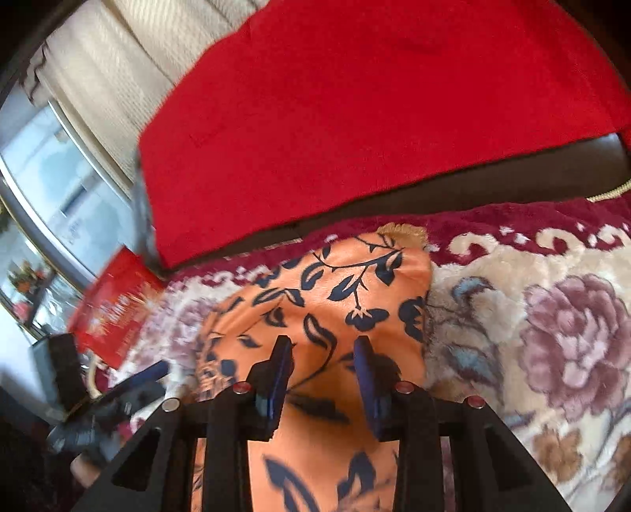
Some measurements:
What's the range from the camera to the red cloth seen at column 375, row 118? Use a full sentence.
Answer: The red cloth seen at column 375, row 118 is at a depth of 304 mm.
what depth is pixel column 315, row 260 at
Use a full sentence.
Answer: The distance from the camera to pixel column 315, row 260 is 194 mm.
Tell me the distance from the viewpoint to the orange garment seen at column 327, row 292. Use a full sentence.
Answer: Seen from the camera, the orange garment seen at column 327, row 292 lies at a depth of 175 mm.
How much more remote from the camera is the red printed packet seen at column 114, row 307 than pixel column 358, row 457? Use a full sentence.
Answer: The difference in camera distance, the red printed packet seen at column 114, row 307 minus pixel column 358, row 457, is 400 mm.
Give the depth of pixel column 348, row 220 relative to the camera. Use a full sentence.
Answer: In this image, the depth of pixel column 348, row 220 is roughly 373 mm.
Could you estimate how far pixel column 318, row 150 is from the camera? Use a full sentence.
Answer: Pixel column 318, row 150 has a depth from the camera of 367 mm.
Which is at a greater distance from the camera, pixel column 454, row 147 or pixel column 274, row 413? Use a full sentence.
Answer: Out of pixel column 454, row 147 and pixel column 274, row 413, the one further from the camera is pixel column 454, row 147.
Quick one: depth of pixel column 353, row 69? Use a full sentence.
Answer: From the viewpoint of this photo, pixel column 353, row 69 is 283 mm away.
